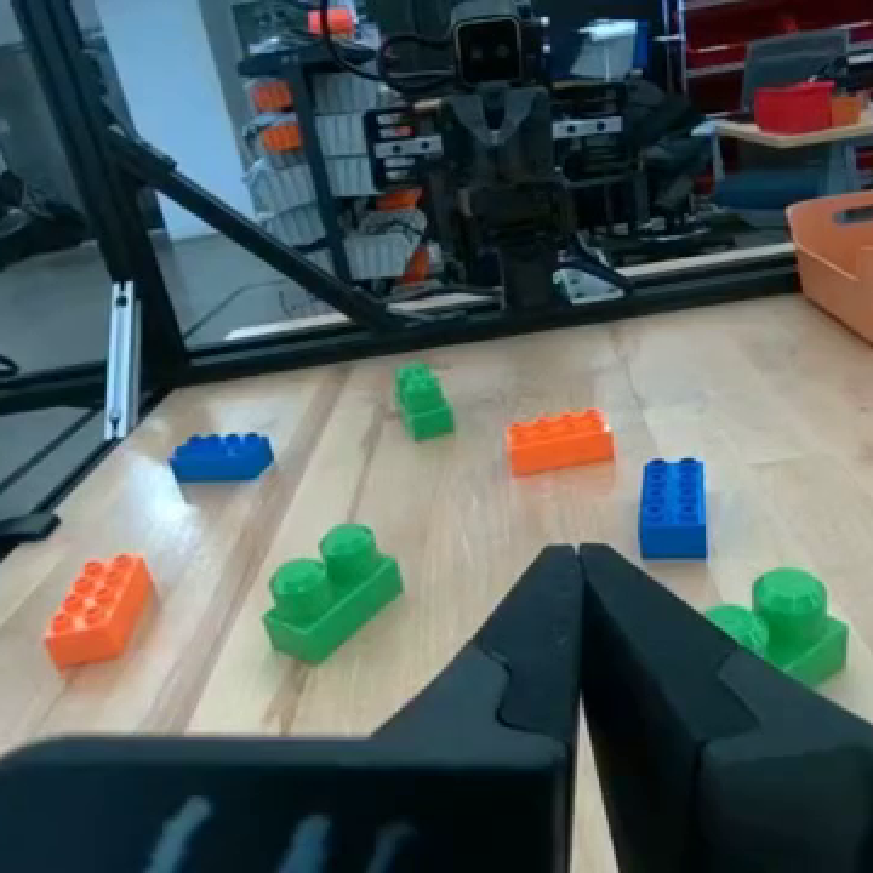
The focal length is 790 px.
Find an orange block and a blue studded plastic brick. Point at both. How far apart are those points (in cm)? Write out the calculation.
Orange block: pixel (95, 617), depth ≈ 37.9 cm
Blue studded plastic brick: pixel (672, 508), depth ≈ 38.5 cm
Offset in the image plane ≈ 28.6 cm
Depth offset = 38.5 − 37.9 = 0.6 cm
Straight-line distance = √(offset in the image plane² + depth offset²) = √(28.6² + 0.6²) = 28.6 cm
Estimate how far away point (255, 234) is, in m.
0.705
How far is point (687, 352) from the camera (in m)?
0.622
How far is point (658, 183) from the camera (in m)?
3.962
